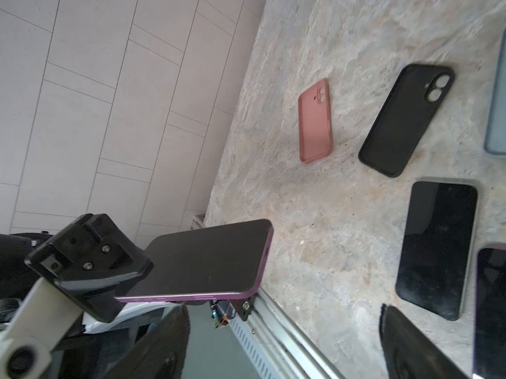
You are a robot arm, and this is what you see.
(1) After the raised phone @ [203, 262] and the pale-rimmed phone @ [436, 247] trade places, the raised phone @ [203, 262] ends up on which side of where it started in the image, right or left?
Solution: Right
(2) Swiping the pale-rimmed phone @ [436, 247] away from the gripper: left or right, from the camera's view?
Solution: Right
